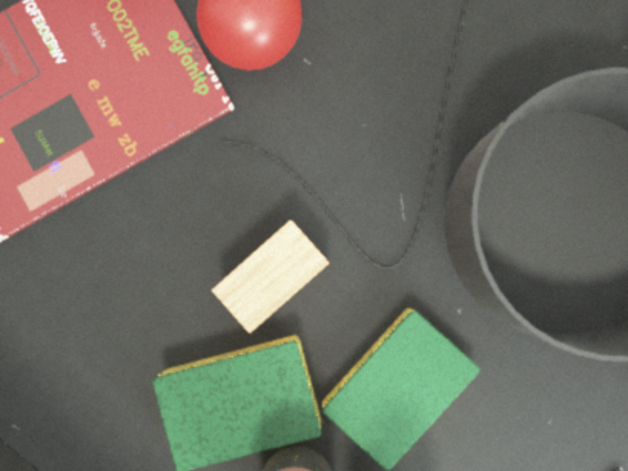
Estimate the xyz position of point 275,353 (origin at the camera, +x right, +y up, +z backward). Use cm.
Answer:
(-2.6, -8.0, -44.7)

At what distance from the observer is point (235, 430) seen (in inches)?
17.50

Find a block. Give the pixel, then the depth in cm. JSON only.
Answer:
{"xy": [271, 276], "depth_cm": 43.2}

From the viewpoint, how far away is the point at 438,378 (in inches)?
18.00

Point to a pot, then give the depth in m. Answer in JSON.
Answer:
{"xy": [622, 197], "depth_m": 0.484}

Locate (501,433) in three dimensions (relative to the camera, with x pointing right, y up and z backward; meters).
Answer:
(0.134, -0.143, -0.482)

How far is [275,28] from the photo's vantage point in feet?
1.430

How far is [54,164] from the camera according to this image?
1.575 feet

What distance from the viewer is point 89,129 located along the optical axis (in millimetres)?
481

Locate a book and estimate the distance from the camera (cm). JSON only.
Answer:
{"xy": [60, 92], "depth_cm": 48.2}

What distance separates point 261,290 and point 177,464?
5.25 inches

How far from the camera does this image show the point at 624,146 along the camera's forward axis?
1.593 ft

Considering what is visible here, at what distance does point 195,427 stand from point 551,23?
0.382m

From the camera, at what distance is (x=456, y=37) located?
490 millimetres

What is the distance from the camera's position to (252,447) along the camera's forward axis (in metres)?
0.444
